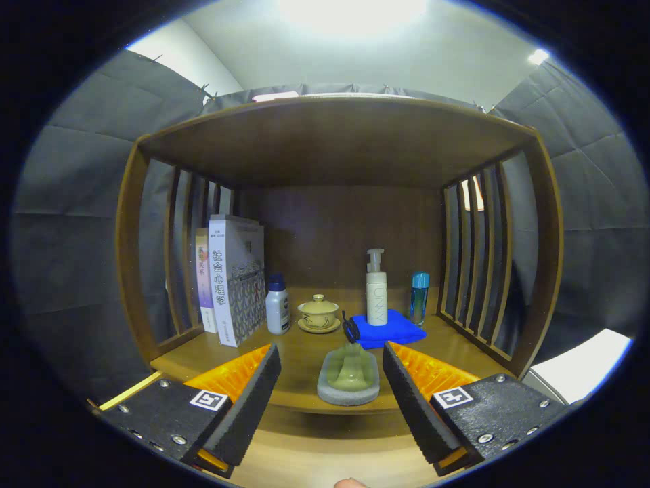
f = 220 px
The camera's distance to the spot at pixel (296, 91) comes out to 44.9 in.
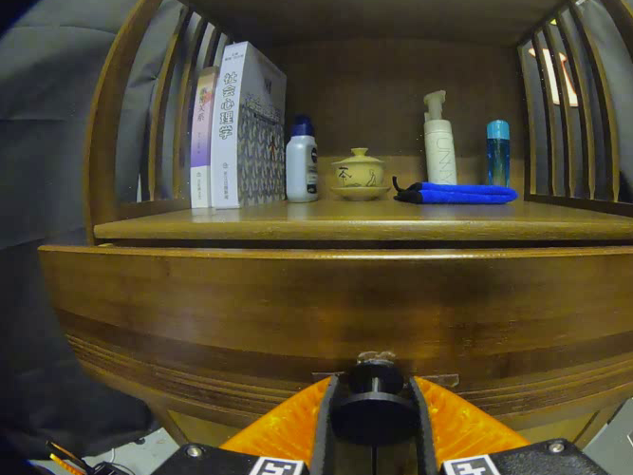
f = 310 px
The camera's distance to the drawer located at (382, 314) comes out to 5.2 in.
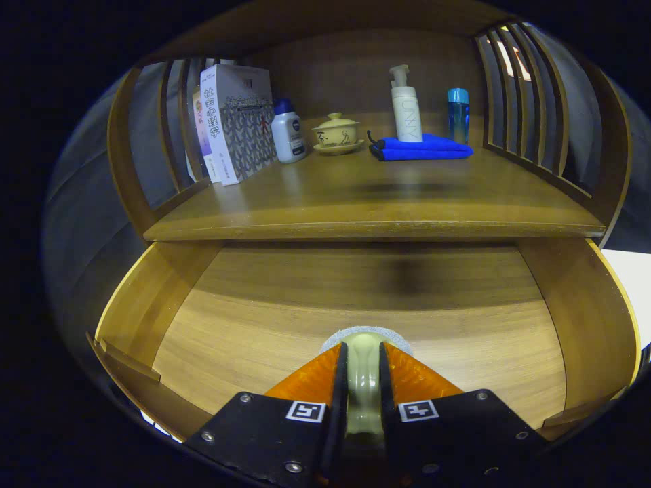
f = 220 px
The camera's distance to the blue cloth located at (422, 148) comes out to 9.9 in.
